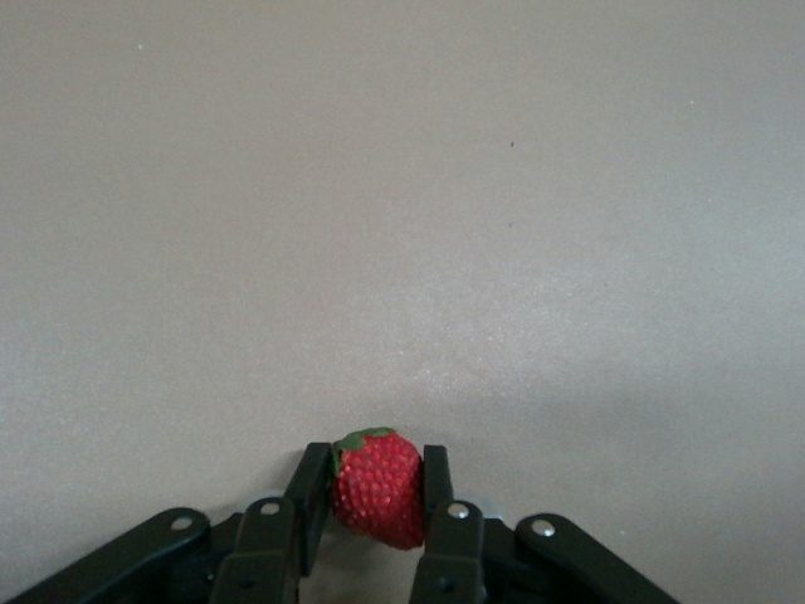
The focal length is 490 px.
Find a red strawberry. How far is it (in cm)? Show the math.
Position in the image: (375, 493)
Endpoints: (377, 428), (377, 539)
Size in the image = 539 - 428 = 111 px
True size ≈ 3.1 cm
Distance = focal length * true size / size in the image = 490 * 3.1 / 111 = 13.7 cm
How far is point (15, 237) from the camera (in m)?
0.16
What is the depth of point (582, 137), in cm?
21.5
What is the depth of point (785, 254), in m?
0.22
